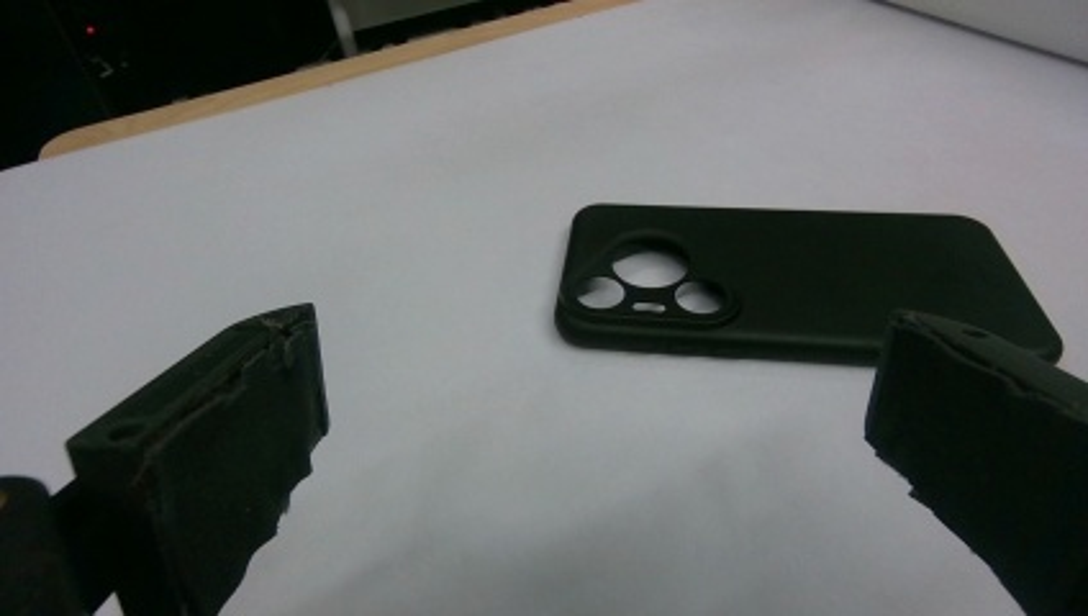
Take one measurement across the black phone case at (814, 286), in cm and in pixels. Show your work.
Real span ≈ 16.2 cm
Opposite edges: (564, 279), (1030, 293)
Span in pixels = √((1030 − 564)² + (293 − 279)²) = 466 px
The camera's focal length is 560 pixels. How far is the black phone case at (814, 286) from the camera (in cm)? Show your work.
Distance from the camera = focal length × real span / span in pixels = 560 × 16.2 / 466 = 19.5 cm
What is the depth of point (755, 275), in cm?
20.5
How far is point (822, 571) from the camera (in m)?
0.143
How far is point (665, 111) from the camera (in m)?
0.320
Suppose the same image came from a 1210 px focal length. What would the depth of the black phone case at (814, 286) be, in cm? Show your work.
Distance from the camera = focal length × real span / span in pixels = 1210 × 16.2 / 466 = 42.1 cm
